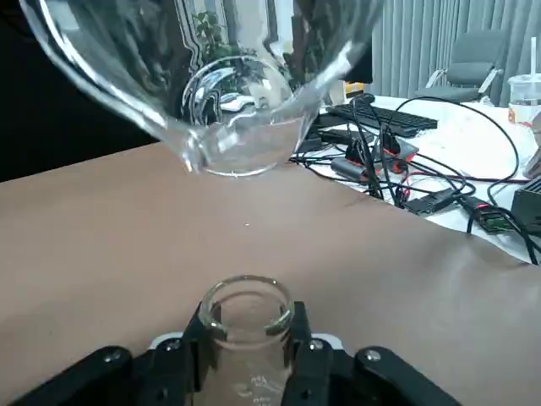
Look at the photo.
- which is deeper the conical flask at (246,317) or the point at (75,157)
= point at (75,157)
